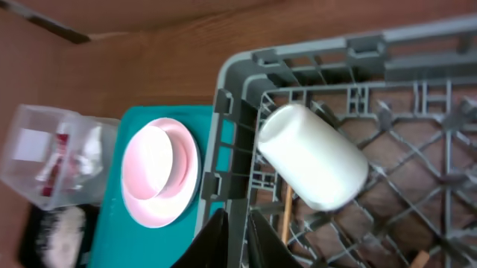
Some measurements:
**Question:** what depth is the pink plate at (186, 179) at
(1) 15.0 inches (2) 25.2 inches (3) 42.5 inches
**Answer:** 1

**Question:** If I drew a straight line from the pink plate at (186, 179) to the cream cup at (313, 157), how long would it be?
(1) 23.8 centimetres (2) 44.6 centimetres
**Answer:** 1

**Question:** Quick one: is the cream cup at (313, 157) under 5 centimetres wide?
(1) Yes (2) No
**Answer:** 2

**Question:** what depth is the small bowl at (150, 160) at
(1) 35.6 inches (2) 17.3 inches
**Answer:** 2

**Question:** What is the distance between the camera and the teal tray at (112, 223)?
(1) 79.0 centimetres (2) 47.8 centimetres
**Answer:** 2

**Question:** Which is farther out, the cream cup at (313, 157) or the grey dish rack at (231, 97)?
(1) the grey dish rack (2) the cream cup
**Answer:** 1

